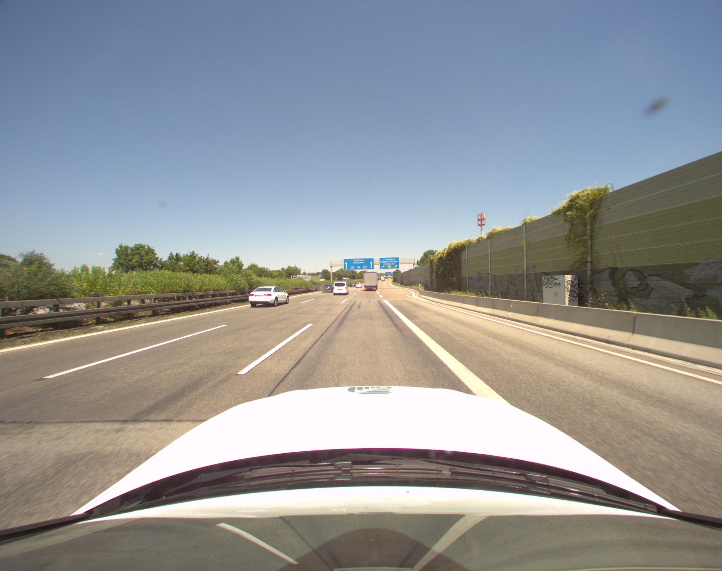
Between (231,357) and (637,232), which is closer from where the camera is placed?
(231,357)

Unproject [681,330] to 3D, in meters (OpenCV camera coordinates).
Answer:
(6.44, 0.93, 5.51)

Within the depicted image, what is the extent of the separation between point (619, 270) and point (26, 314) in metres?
18.9

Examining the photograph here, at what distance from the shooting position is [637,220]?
827cm

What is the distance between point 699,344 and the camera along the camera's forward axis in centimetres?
520

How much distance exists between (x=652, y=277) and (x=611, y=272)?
130 cm

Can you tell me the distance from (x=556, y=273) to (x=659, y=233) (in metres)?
4.28

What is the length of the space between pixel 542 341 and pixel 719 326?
2892 mm

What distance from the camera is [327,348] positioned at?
21.7ft

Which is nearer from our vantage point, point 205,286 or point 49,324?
point 49,324

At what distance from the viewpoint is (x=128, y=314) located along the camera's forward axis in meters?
11.1

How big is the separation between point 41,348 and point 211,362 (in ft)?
19.0

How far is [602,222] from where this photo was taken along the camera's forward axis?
9.45m

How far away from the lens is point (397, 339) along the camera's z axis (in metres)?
7.51

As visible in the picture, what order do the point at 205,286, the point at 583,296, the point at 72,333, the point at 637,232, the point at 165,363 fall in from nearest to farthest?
the point at 165,363 → the point at 637,232 → the point at 72,333 → the point at 583,296 → the point at 205,286

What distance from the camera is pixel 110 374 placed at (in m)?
4.81

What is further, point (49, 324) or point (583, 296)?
point (583, 296)

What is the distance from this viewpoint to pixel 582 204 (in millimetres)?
9981

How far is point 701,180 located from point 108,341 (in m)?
16.4

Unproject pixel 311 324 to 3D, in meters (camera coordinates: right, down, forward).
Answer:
(-2.15, 1.57, 10.61)

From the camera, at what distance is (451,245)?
950 inches

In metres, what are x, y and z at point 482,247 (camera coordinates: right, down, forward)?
(8.23, -2.55, 19.04)

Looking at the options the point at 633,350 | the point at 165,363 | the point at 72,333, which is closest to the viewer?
the point at 165,363
